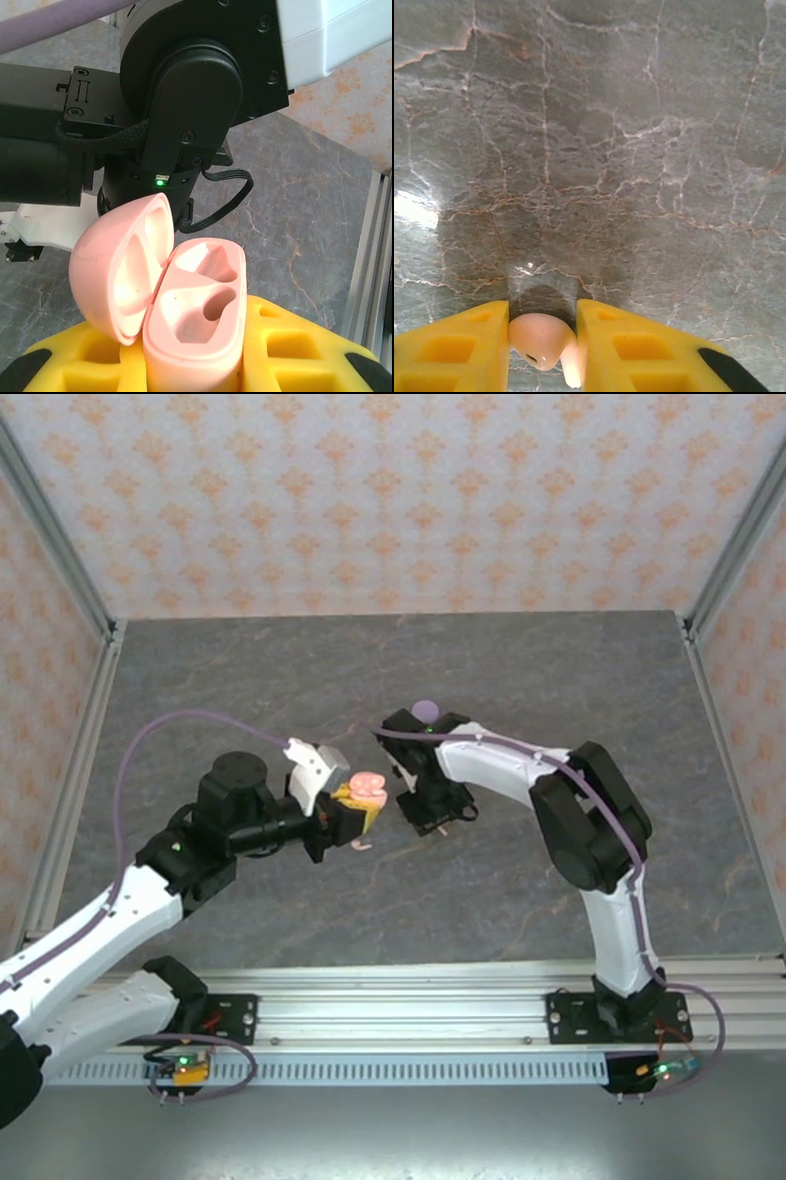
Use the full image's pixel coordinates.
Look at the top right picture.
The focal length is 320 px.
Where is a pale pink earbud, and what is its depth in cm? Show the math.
Position in the image: (537, 333)
Edges: (537, 368), (563, 321)
Size in pixels = √((563 − 537)² + (368 − 321)²) = 54 px
Real size ≈ 1.5 cm
Distance = focal length × real size / size in pixels = 320 × 1.5 / 54 = 8.9 cm
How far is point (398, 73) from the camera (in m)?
0.066
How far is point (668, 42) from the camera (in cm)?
6.5
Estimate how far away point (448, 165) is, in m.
0.074
